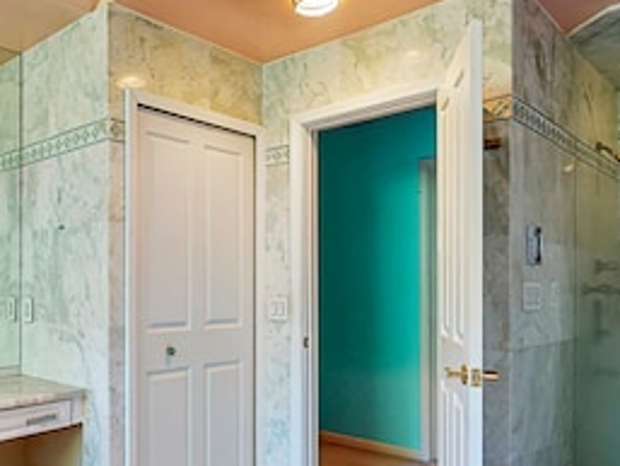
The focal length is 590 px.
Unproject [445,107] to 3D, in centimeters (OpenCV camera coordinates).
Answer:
(46, -47, 261)

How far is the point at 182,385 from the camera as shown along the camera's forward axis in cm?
273

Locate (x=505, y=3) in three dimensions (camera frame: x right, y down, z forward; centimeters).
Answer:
(67, -86, 271)

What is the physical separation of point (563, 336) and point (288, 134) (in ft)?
5.23

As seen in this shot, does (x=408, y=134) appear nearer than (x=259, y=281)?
No

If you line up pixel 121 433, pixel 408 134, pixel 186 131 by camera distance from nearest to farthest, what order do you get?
pixel 121 433 → pixel 186 131 → pixel 408 134

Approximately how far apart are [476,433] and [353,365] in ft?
8.59

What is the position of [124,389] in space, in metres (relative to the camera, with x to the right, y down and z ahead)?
(-0.80, 0.68, 2.40)

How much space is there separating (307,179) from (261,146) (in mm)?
320

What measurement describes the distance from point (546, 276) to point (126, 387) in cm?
188

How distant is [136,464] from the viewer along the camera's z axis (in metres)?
2.44

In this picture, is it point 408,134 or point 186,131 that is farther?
point 408,134

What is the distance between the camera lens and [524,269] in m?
2.79

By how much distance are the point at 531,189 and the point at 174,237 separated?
59.1 inches

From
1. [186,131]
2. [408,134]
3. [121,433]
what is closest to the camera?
[121,433]

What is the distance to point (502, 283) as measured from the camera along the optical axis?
8.77 ft

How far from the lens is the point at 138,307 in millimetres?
2496

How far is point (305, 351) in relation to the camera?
3.08 m

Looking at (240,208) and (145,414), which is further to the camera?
(240,208)

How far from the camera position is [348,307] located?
4719 millimetres

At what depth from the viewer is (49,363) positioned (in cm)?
253

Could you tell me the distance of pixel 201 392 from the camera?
2.83m

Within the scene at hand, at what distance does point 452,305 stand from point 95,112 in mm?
1629
